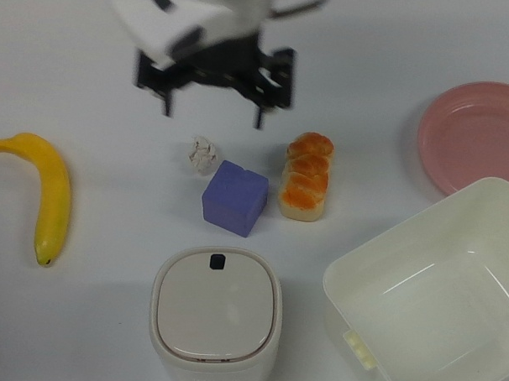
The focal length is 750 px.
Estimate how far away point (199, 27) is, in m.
0.566
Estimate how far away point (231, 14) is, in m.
0.571
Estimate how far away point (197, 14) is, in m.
0.553
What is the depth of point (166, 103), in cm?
73.6
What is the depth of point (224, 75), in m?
0.674
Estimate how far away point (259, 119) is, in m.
0.744
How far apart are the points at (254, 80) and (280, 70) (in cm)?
4.3
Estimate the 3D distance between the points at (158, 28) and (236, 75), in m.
0.135
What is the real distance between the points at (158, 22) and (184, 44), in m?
0.027
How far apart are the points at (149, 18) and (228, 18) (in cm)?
6.0
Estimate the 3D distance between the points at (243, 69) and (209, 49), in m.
0.063
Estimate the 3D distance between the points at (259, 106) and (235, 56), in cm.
9.9
